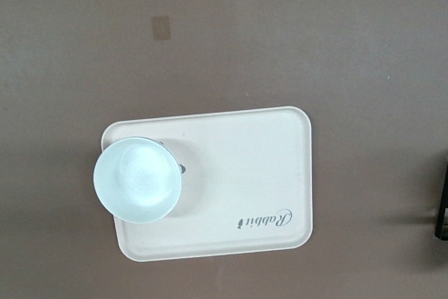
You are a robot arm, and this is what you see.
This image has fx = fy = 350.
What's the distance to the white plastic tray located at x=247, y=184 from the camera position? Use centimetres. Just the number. 53.8
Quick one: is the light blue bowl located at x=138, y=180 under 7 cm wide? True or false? False
